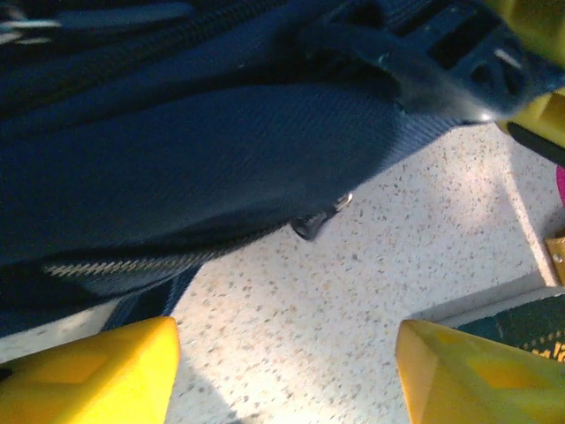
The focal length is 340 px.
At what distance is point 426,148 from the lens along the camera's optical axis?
24.8cm

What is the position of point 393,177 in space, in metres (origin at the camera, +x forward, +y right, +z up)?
(0.233, 0.075, 0.023)

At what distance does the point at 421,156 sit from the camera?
0.24 meters

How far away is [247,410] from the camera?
17.7cm

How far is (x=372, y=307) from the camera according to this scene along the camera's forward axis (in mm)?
213

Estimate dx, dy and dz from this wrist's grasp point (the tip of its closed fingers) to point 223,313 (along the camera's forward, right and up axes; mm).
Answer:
(87, -32, -19)

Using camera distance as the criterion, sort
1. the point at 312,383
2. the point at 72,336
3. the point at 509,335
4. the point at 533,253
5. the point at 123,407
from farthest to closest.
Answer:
the point at 533,253 > the point at 509,335 > the point at 312,383 > the point at 72,336 > the point at 123,407

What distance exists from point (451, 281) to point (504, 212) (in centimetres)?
8.0

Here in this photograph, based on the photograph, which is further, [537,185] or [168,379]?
[537,185]

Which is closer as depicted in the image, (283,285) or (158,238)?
(158,238)

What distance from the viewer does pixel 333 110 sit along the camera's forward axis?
6.3cm

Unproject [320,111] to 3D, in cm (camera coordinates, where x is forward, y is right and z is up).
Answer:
(6.3, 0.7, 1.8)

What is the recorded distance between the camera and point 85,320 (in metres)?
0.16

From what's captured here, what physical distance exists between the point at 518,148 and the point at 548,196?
0.05 m

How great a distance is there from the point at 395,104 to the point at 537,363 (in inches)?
2.26

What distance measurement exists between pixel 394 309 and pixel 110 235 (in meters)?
0.20

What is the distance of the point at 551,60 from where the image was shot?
0.07 meters

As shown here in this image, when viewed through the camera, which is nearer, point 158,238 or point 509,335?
point 158,238

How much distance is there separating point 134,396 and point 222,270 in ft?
0.38

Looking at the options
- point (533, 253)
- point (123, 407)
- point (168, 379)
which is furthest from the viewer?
point (533, 253)

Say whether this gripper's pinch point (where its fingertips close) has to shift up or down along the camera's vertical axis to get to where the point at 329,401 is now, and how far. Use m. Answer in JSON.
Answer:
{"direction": "down", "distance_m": 0.074}

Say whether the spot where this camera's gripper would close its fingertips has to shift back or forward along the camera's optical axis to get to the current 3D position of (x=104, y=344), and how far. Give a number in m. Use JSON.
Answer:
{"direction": "back", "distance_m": 0.019}

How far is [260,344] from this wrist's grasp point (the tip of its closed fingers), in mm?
100

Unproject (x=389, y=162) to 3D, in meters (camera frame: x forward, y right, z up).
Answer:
(0.072, 0.022, 0.010)

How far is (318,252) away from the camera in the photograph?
205 mm

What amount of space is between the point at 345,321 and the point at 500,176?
0.18 m

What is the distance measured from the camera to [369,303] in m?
0.21
